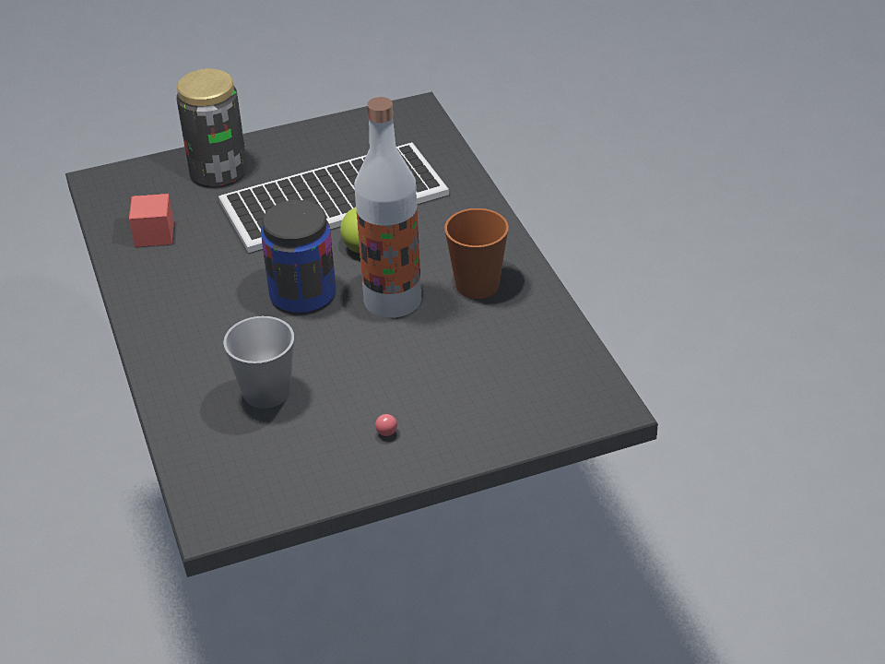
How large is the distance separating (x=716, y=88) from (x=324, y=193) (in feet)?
6.295

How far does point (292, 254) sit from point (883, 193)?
6.481ft

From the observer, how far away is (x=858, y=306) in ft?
10.202

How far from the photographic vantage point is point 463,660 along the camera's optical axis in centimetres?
246.5

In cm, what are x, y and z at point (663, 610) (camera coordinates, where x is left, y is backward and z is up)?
(-37.8, -253.1, -47.8)

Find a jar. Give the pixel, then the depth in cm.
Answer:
(298, 255), 185.6 cm

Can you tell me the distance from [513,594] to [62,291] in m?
1.277

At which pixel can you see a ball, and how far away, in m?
(385,424), 1.736 m

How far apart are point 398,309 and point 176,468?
364mm

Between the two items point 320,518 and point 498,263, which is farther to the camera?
point 498,263

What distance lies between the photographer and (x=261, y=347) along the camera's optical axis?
1.811 metres

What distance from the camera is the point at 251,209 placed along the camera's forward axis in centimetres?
206.9

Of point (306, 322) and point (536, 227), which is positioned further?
point (536, 227)

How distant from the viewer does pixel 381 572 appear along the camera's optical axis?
2611 millimetres

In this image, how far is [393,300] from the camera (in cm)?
189.4

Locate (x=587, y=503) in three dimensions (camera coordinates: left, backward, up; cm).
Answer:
(-26.7, -271.8, -31.6)

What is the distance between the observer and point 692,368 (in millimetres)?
2982

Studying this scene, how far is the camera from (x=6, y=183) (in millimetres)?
3530

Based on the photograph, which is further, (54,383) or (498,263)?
(54,383)
